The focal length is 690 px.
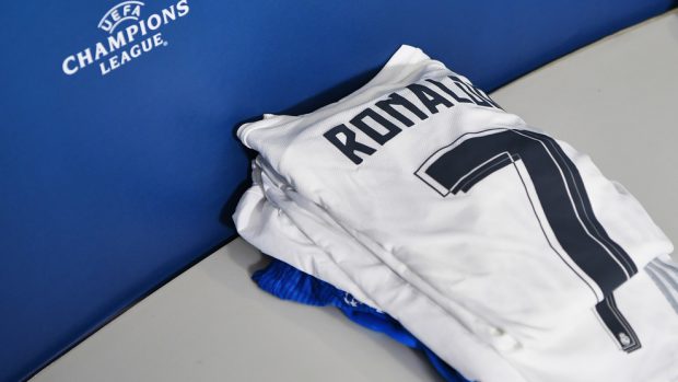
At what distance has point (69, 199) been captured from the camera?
2.59 ft

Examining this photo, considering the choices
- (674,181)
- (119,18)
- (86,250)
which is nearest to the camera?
(119,18)

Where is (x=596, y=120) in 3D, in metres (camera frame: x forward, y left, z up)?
(1.11, -0.42, 0.11)

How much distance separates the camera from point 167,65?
30.8 inches

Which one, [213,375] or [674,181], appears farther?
[674,181]

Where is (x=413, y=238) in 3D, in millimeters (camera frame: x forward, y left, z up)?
(753, -82, -52)

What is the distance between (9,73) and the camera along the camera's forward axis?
0.67m

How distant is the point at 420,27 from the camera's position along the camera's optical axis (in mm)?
1043

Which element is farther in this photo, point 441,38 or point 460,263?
point 441,38

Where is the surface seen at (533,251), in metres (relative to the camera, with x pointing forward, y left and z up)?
(0.74, -0.21, -0.06)

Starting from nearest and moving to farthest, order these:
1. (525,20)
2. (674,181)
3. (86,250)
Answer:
(86,250)
(674,181)
(525,20)

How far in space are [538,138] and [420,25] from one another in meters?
0.30

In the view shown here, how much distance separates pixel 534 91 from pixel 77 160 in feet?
2.48

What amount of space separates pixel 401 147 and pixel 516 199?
0.15 m

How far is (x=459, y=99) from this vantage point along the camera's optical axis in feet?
2.89

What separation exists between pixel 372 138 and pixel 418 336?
24 centimetres

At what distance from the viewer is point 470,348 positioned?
0.71 metres

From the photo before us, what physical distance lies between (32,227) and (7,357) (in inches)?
7.5

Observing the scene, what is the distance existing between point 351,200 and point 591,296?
0.90ft

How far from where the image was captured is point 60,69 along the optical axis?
70 centimetres

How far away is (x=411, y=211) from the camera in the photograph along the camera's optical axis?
30.3 inches

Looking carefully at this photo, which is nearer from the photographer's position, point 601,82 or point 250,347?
point 250,347

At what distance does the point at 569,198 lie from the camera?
790 mm
